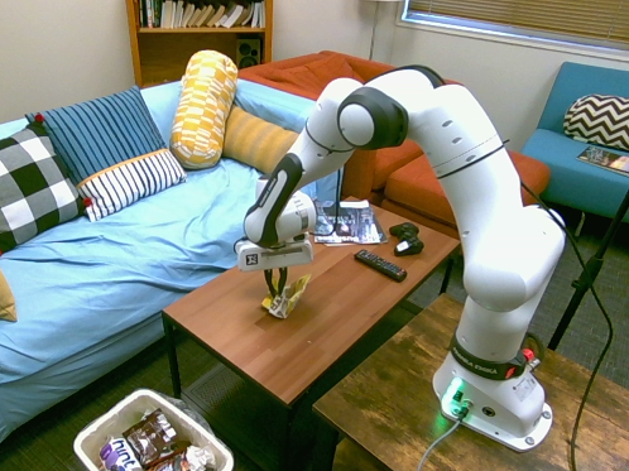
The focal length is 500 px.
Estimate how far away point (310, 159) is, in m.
0.987
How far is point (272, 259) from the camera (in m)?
1.307
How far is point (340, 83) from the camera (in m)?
0.911
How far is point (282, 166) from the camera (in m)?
1.018
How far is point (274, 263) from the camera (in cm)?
131.4
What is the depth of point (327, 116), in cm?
93.3
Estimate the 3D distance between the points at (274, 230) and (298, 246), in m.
0.224
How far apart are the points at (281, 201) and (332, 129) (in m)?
0.188
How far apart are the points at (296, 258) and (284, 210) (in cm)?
27.8
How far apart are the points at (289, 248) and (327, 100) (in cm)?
46.5
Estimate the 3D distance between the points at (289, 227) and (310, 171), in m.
0.173
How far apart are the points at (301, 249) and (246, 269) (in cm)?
15.1
